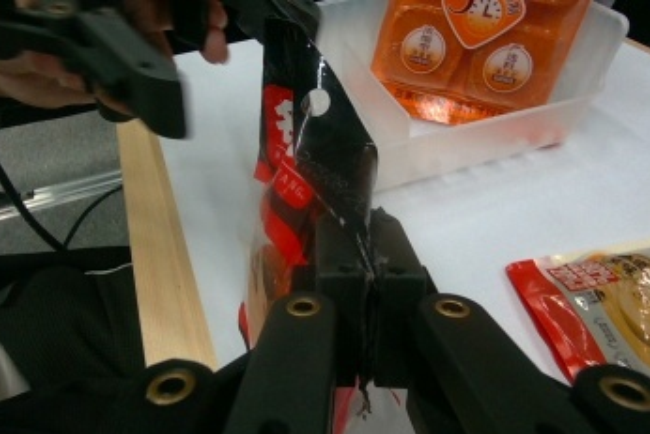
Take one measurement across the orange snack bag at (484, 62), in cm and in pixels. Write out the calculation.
Real size ≈ 15.1 cm
Edge pixels: (372, 62), (564, 62)
Size in the image = 564 - 372 = 192 px
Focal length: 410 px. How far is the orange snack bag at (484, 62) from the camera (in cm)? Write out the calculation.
Depth = focal length · real size / size in the image = 410 · 15.1 / 192 = 32.2 cm
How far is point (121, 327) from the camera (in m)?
0.282
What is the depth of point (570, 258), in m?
0.258
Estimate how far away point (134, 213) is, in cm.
33.8
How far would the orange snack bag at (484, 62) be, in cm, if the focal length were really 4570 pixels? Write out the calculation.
Depth = focal length · real size / size in the image = 4570 · 15.1 / 192 = 359.4 cm
